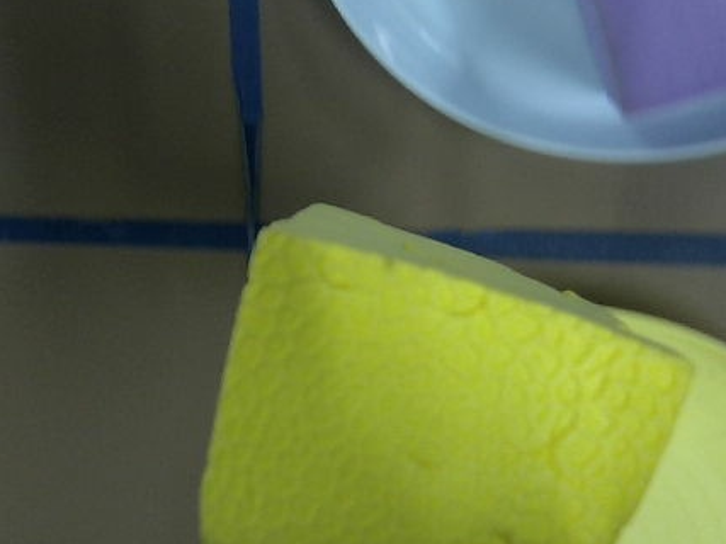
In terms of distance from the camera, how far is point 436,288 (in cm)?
11.1

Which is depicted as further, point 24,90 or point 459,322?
point 24,90

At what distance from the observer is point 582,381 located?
0.366 ft

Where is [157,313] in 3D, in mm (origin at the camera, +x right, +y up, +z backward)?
(-75, -15, -284)

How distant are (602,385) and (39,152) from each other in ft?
0.758

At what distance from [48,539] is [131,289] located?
0.397ft

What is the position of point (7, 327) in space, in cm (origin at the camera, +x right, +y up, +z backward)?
(-13.8, -2.2, -30.0)

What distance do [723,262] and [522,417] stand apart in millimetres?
156

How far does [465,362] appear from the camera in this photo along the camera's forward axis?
0.112 m

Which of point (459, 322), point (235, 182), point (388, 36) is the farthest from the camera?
point (235, 182)

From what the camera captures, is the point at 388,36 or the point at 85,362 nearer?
the point at 388,36

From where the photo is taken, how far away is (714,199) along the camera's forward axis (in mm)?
235

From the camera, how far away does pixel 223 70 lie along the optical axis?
0.255 metres

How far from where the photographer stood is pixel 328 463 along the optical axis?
0.114 meters

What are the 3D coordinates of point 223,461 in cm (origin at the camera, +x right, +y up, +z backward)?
(-2.1, -2.8, -11.6)

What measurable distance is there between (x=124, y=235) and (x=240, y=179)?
5.0cm

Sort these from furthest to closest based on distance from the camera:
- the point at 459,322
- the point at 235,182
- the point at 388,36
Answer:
1. the point at 235,182
2. the point at 388,36
3. the point at 459,322

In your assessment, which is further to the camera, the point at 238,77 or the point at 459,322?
the point at 238,77

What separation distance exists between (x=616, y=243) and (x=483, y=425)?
0.149m

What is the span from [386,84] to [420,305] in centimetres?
14.8

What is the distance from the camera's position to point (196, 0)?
0.251 metres

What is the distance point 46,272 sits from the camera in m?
0.290

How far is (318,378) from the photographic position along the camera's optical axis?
11.4 cm
